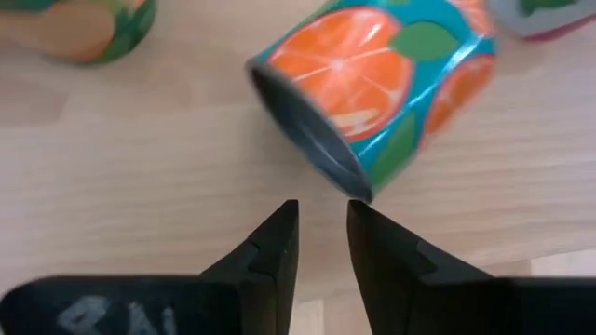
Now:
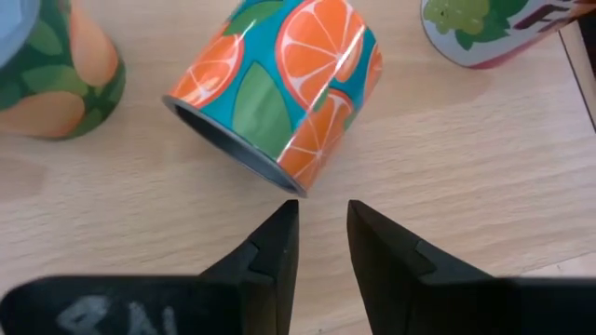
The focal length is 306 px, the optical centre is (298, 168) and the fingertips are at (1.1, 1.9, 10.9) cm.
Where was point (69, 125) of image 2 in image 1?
[96, 49]
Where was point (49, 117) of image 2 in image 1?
[78, 36]
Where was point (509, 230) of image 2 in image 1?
[537, 212]
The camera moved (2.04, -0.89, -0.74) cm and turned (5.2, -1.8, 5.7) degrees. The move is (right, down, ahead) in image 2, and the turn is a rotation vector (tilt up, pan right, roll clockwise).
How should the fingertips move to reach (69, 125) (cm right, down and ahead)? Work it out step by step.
Same point in image 1: (96, 49)
Lens distortion: small
Without the rotation = (96, 49) rotated by (-5.2, 1.8, -5.7) degrees = (106, 101)
Disparity in x = 106 - 69 = 37 px
Pixels from centre = 106 - 298 = -192 px
Depth = (focal length * move right - pixels from centre * move ahead) / disparity = (306 * 2.04 - (-192) * (-0.74)) / 37 = (624.24 - 142.08) / 37 = 482.16 / 37 = 13.0 cm
Right of the camera: about -9.9 cm
Down from the camera: about -1.8 cm
From the fingertips = (right, down, depth) - fingertips = (-9.9, -1.8, 13.0) - (1.1, 1.9, 10.9) = (-11.0, -3.7, 2.1) cm
Between the fingers? no
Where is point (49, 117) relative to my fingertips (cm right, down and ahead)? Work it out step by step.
Same point in image 1: (78, 36)
Lens distortion: small
Without the rotation = (78, 36) rotated by (-5.2, 1.8, -5.7) degrees = (89, 91)
Disparity in x = 89 - 49 = 40 px
Pixels from centre = 89 - 298 = -209 px
Depth = (focal length * move right - pixels from centre * move ahead) / disparity = (306 * 2.04 - (-209) * (-0.74)) / 40 = (624.24 - 154.66) / 40 = 469.58 / 40 = 11.7 cm
Right of the camera: about -9.7 cm
Down from the camera: about -2.0 cm
From the fingertips = (right, down, depth) - fingertips = (-9.7, -2.0, 11.7) - (1.1, 1.9, 10.9) = (-10.8, -3.9, 0.8) cm
Between the fingers? no
